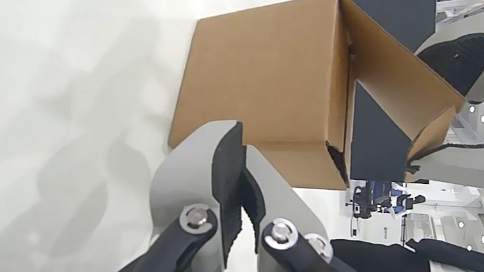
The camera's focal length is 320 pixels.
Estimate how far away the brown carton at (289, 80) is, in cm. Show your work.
Real span ≈ 14.1 cm
Edge pixels: (190, 48), (446, 131)
Span in pixels = √((446 − 190)² + (131 − 48)²) = 269 px
Distance from the camera = focal length × real span ÷ span in pixels = 320 × 14.1 ÷ 269 = 16.8 cm
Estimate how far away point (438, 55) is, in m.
0.151
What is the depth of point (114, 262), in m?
0.136
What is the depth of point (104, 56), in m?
0.132
